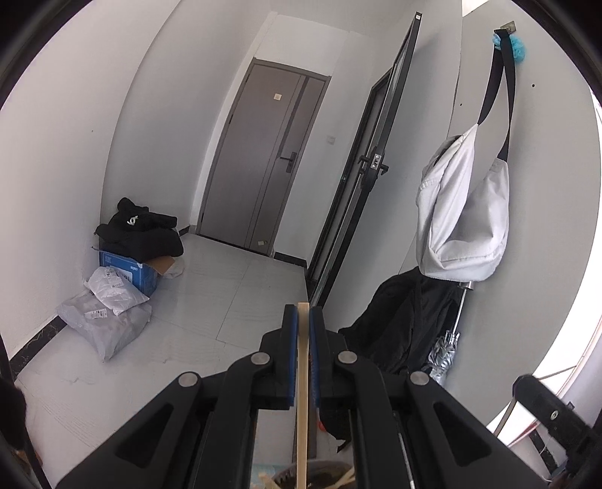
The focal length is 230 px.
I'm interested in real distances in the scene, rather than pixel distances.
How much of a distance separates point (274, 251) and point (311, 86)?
180.0 centimetres

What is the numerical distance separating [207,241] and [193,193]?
0.518 meters

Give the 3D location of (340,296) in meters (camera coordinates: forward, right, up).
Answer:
(1.092, 0.191, -0.189)

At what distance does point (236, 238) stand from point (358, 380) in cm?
245.0

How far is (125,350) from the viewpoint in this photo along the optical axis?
72.0 centimetres

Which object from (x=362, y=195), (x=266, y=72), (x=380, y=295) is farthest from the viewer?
(x=266, y=72)

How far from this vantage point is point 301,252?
246.7 centimetres

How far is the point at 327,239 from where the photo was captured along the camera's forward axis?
7.044ft

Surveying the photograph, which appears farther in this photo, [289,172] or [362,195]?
[289,172]

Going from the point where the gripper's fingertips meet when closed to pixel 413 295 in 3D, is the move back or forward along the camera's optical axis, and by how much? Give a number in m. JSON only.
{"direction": "forward", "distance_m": 0.265}

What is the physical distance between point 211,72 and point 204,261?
158.7cm

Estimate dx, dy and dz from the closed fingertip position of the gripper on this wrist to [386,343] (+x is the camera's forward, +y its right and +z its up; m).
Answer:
(0.249, 0.156, -0.123)

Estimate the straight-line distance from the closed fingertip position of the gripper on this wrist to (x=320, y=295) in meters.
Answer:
0.819

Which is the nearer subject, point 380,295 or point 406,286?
point 406,286

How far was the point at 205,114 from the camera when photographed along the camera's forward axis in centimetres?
158.5

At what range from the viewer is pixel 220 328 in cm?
114.3

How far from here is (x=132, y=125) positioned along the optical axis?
0.804 metres

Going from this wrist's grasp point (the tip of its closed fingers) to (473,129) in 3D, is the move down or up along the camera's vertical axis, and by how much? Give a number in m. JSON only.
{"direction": "up", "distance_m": 0.274}

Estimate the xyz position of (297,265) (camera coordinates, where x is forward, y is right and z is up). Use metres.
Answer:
(2.470, -0.032, -0.091)

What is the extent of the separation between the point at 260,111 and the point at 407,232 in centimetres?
200.4

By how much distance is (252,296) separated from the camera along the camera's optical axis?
158.3 centimetres

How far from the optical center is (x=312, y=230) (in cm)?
238.5

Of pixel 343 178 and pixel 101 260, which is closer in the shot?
pixel 101 260

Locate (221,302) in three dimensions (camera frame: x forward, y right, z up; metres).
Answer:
(1.374, -0.494, -0.289)

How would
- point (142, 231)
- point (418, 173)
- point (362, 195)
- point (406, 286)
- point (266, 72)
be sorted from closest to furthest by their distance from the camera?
point (406, 286) → point (418, 173) → point (362, 195) → point (142, 231) → point (266, 72)

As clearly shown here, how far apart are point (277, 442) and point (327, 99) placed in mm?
2619

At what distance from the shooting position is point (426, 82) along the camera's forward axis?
0.686 m
